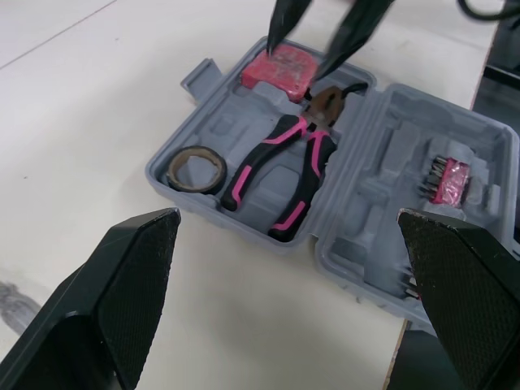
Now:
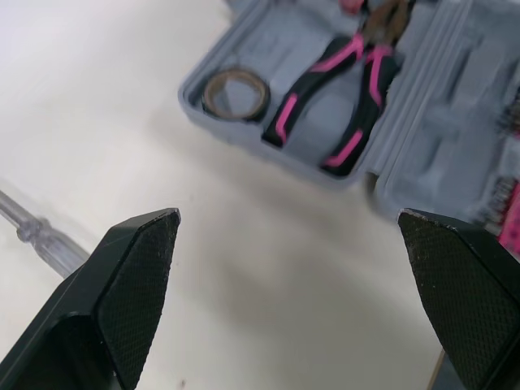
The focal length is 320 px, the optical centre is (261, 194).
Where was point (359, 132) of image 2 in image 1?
[303, 201]
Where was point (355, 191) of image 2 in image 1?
[301, 251]
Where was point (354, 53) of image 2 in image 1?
[300, 130]
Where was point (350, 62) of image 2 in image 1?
[296, 139]
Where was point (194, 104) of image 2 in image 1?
[159, 177]
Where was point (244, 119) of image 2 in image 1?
[203, 190]
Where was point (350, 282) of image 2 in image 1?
[297, 335]
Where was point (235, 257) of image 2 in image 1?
[192, 316]
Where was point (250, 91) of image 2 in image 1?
[209, 165]
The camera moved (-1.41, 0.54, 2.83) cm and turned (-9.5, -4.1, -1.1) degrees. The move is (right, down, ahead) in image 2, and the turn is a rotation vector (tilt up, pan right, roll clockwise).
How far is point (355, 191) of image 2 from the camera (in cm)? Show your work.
In image 1: (301, 251)
Lens distortion: small
Without the rotation = (301, 251) rotated by (9.5, 4.1, 1.1) degrees = (323, 199)
Parallax in x = 323 - 355 = -32 px
Pixels from centre = 323 - 261 = 62 px
Depth = (focal length × move right - pixels from centre × move ahead) / parallax = (320 × (-1.41) - 62 × 2.83) / (-32) = (-451.2 - 175.46) / (-32) = -626.66 / (-32) = 19.6 cm
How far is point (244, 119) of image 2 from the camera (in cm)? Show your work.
In image 1: (203, 190)
Lens distortion: small
Without the rotation = (203, 190) rotated by (9.5, 4.1, 1.1) degrees = (226, 136)
Parallax in x = 226 - 244 = -18 px
Pixels from centre = 226 - 261 = -35 px
Depth = (focal length × move right - pixels from centre × move ahead) / parallax = (320 × (-1.41) - (-35) × 2.83) / (-18) = (-451.2 - (-99.05)) / (-18) = -352.15 / (-18) = 19.6 cm
